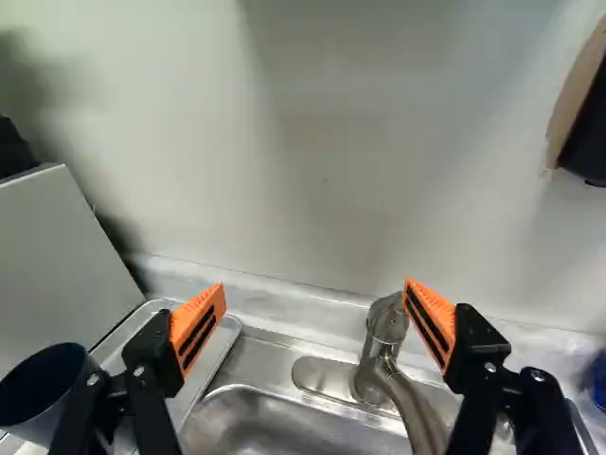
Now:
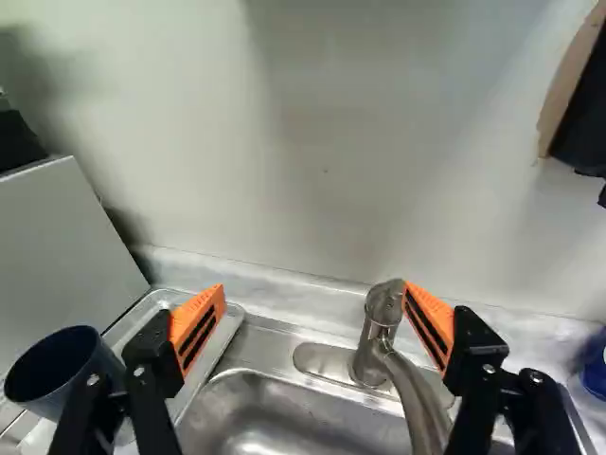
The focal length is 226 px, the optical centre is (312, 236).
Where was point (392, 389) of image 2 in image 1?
[395, 408]
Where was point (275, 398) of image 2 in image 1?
[273, 414]
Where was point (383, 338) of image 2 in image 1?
[386, 357]
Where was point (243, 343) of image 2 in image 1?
[240, 357]
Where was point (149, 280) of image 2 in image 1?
[143, 290]
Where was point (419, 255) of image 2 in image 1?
[423, 267]
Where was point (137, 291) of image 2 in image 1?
[131, 301]
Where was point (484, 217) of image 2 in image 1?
[490, 229]
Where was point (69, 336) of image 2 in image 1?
[57, 354]
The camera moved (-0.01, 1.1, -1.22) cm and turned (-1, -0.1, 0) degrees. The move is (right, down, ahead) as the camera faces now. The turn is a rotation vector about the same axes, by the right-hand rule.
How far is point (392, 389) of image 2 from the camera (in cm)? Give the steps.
In image 1: (395, 408)
Lens distortion: small
Without the rotation = (395, 408) rotated by (1, 0.1, 0) degrees = (394, 402)
Disparity in y = 402 − 389 = 13 px
Pixels from centre = 402 − 236 = 166 px
Depth = (focal length × move down − pixels from centre × move ahead) ÷ disparity = (226 × 1.1 − 166 × (-1.22)) ÷ 13 = (248.6 − (-202.52)) ÷ 13 = 451.12 ÷ 13 = 34.7 cm
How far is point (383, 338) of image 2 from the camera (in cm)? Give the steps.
In image 1: (386, 357)
Lens distortion: small
Without the rotation = (386, 357) rotated by (1, 0.1, 0) degrees = (386, 352)
Disparity in y = 352 − 338 = 14 px
Pixels from centre = 352 − 236 = 116 px
Depth = (focal length × move down − pixels from centre × move ahead) ÷ disparity = (226 × 1.1 − 116 × (-1.22)) ÷ 14 = (248.6 − (-141.52)) ÷ 14 = 390.12 ÷ 14 = 27.9 cm
